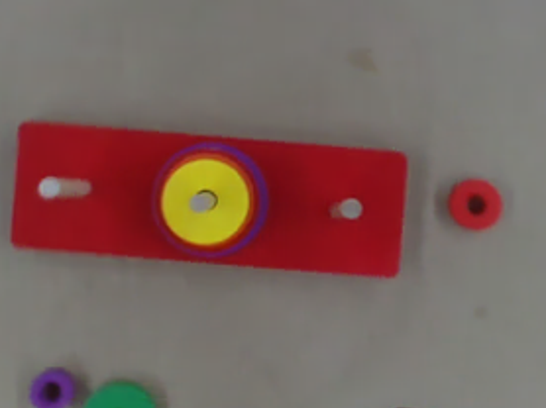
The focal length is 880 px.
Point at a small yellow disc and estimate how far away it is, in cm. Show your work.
Pixel: (209, 193)
Endpoints: (162, 207), (252, 196)
Size in the image = √((252 − 162)² + (207 − 196)²) = 91 px
Actual size ≈ 3.8 cm
Depth = focal length × actual size / size in the image = 880 × 3.8 / 91 = 36.7 cm
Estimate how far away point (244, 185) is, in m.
0.38
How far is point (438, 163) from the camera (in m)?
0.42
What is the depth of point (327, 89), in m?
0.42
